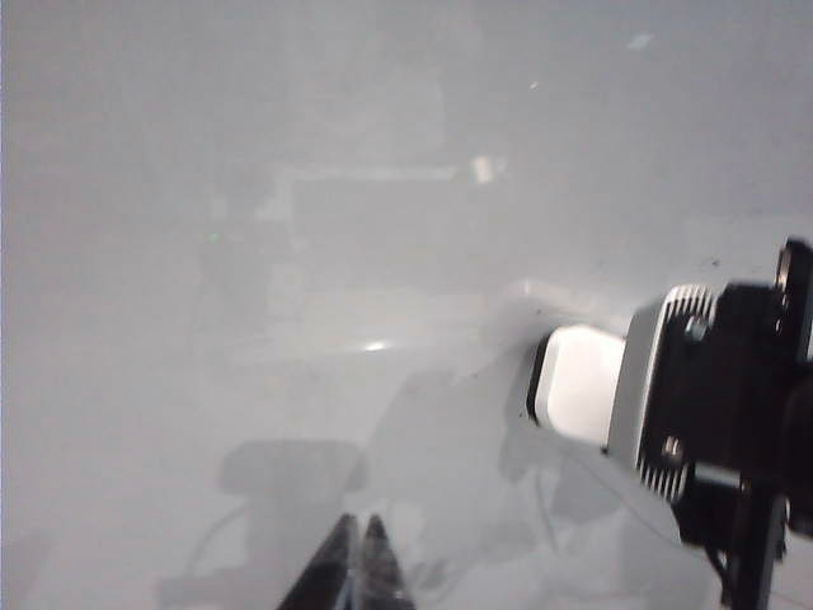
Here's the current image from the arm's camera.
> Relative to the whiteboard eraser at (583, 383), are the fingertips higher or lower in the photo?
Lower.
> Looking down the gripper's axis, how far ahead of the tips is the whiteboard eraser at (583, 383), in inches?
Roughly 9.6 inches.
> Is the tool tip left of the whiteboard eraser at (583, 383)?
Yes.
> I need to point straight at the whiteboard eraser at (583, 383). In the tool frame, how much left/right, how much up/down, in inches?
Right by 4.6 inches, then down by 5.8 inches.
